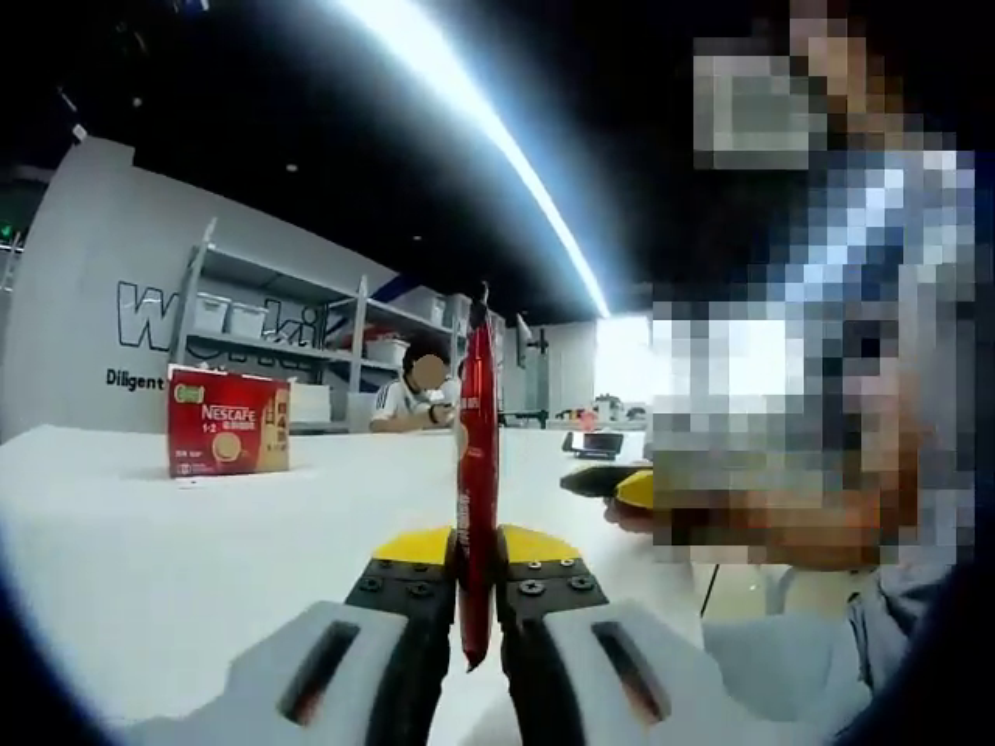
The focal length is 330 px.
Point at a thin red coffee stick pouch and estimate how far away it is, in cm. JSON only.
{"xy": [478, 397], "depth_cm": 10.8}
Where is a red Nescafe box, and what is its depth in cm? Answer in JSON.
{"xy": [226, 418], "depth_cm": 41.7}
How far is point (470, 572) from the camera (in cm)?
9.4
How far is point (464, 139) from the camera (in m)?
1.953
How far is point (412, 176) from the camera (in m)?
2.328
